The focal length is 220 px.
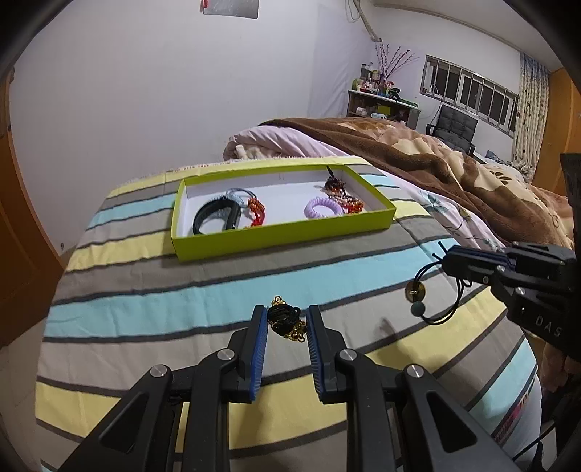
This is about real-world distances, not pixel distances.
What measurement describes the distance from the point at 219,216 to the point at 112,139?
1.058m

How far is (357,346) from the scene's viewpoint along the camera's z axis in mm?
169

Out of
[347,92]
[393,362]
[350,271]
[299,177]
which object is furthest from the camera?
[347,92]

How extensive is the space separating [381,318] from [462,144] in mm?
2446

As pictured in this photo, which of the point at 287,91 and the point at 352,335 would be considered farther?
the point at 287,91

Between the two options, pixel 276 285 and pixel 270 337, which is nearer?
pixel 270 337

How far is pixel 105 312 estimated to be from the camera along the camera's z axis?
0.164 m

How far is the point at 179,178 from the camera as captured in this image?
0.370 metres

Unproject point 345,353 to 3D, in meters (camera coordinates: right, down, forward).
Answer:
(0.022, 0.039, 0.079)

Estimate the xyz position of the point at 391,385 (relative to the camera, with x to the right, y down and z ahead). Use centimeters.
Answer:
(3.7, 4.7, 6.4)

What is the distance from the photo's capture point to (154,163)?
1014 mm

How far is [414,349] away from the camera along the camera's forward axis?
0.545 ft

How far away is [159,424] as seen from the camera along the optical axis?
0.043 m

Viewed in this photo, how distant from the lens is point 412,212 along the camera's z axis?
32.4 cm

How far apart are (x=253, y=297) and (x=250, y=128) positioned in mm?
669

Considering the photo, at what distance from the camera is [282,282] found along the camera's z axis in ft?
0.708

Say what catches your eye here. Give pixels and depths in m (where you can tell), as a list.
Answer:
- black band (218, 220)
- lilac coil tie (321, 211)
- red charm (256, 214): 0.277 m
- green tray (276, 236): 0.237 m
- black cord necklace (436, 291)
- teal bead (418, 309): 0.157 m

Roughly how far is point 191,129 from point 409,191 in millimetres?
1189
